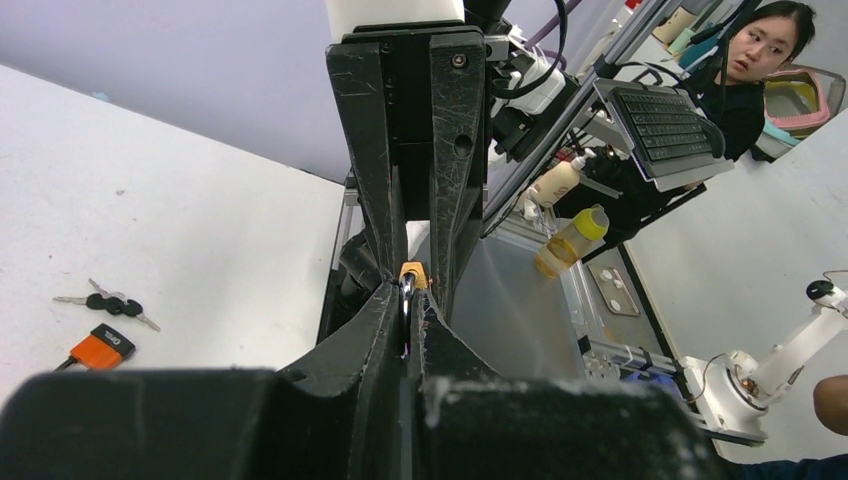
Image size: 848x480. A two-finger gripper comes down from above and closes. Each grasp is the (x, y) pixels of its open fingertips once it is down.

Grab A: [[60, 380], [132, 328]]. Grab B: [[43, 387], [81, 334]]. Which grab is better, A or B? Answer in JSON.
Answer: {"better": "A", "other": "slips"}

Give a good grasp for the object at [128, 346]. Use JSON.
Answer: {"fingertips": [[65, 385], [138, 327]]}

